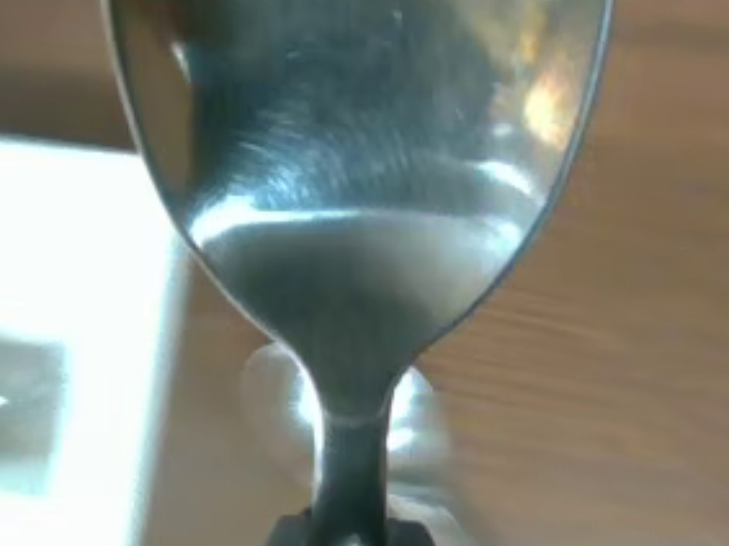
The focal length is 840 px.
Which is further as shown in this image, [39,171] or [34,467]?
[34,467]

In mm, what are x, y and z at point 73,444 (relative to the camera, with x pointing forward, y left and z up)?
(259, 91, -53)

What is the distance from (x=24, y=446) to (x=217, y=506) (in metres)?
0.076

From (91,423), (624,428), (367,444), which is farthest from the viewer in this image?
(624,428)

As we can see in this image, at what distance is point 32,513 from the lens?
0.258 m

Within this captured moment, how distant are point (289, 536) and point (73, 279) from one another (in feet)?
0.670

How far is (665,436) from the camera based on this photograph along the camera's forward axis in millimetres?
294

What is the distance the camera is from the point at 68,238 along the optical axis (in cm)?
26.9

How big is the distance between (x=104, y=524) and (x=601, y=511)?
6.52 inches

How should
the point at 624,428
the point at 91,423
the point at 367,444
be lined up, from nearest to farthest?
the point at 367,444
the point at 91,423
the point at 624,428

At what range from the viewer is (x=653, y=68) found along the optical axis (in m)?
0.315

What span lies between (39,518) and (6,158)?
0.117 metres

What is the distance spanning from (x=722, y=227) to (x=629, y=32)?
0.268 feet

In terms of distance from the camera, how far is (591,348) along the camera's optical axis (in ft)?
0.987

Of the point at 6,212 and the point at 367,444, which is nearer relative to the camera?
the point at 367,444

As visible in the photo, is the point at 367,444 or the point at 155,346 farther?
the point at 155,346

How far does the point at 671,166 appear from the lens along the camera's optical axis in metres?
0.309

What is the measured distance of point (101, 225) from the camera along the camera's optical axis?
268mm

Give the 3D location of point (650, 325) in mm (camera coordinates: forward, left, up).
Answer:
(300, -102, -19)

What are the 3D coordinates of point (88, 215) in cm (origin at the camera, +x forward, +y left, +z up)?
(26.8, 8.9, 1.9)

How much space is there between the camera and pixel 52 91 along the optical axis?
331 millimetres

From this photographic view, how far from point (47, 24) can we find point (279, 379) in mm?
175

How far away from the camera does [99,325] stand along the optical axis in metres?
0.264
